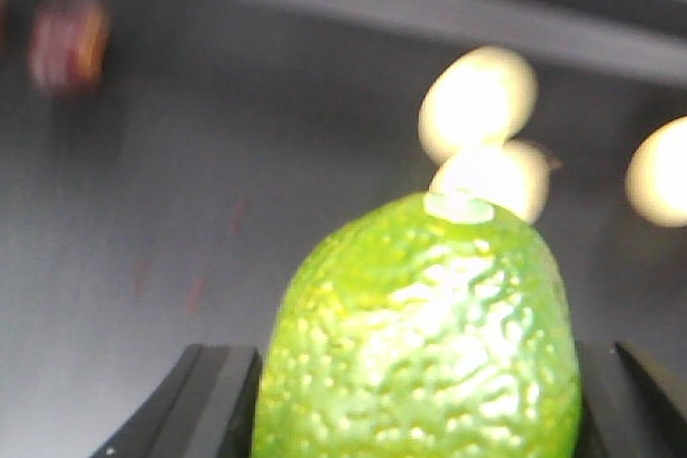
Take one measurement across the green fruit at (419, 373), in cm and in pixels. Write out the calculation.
Real size ≈ 4.8 cm
Edges: (264, 373), (577, 373)
Size in the image = 577 − 264 = 313 px
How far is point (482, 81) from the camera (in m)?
0.604
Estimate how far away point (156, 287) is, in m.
0.554
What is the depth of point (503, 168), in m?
0.549
